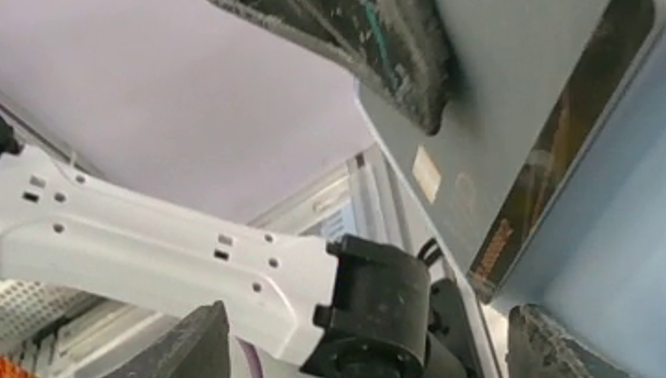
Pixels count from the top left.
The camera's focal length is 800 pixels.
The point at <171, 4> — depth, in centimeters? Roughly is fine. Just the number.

69

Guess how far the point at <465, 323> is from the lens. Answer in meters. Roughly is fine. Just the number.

0.57

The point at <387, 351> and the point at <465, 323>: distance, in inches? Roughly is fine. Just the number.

6

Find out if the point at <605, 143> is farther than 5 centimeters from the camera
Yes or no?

yes

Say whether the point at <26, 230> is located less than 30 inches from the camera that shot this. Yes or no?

yes

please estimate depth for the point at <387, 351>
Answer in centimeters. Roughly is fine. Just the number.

45

